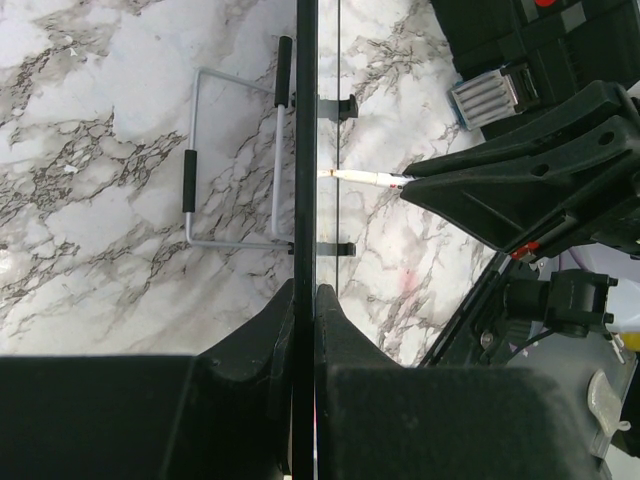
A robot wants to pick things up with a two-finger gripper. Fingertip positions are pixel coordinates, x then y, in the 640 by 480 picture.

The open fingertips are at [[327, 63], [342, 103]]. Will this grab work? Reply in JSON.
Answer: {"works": false, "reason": "finger_hits_object"}

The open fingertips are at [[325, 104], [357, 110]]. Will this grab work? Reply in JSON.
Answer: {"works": true}

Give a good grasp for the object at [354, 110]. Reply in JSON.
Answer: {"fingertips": [[331, 91], [348, 132]]}

